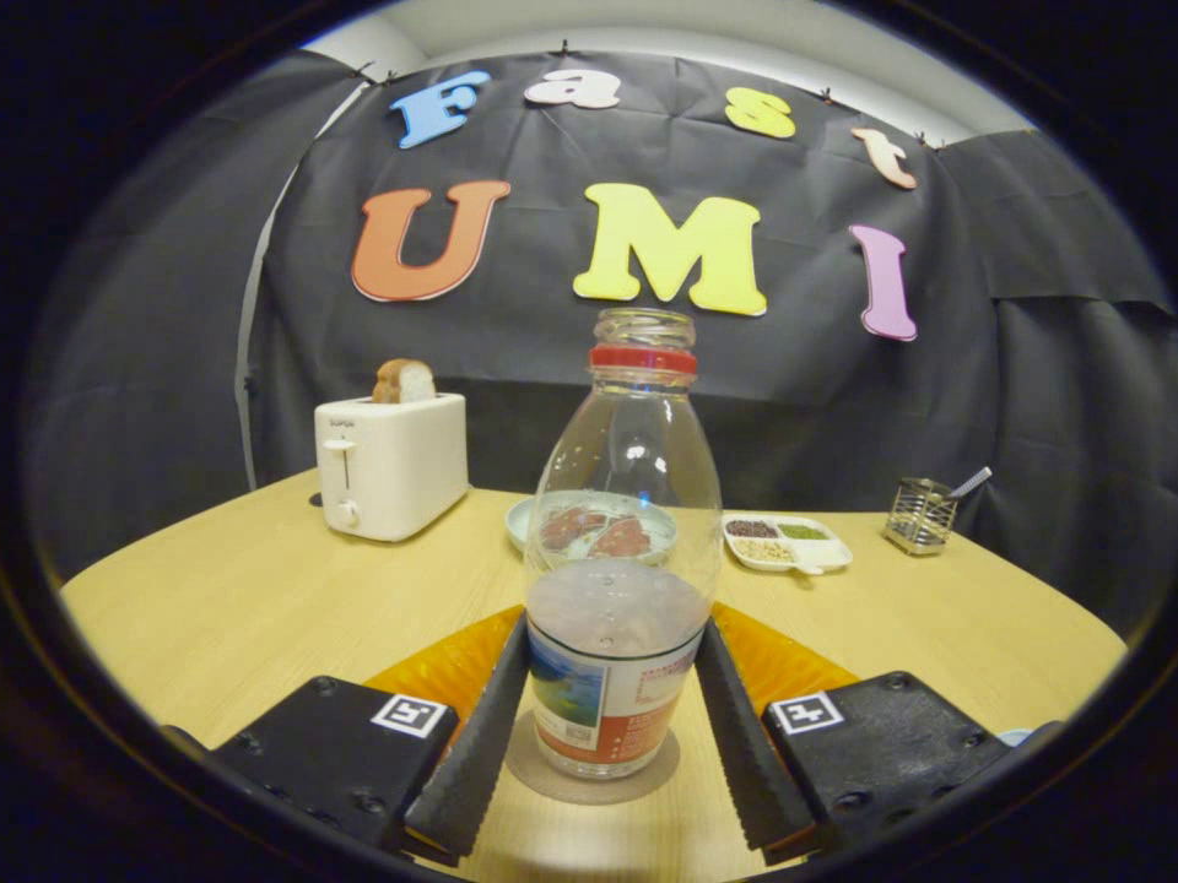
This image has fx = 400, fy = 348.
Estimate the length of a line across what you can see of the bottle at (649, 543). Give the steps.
Real size ≈ 5.6 cm
Edges: (525, 543), (720, 543)
Apparent size = 720 - 525 = 195 px
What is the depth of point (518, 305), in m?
0.62
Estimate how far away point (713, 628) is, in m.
0.12
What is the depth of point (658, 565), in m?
0.10
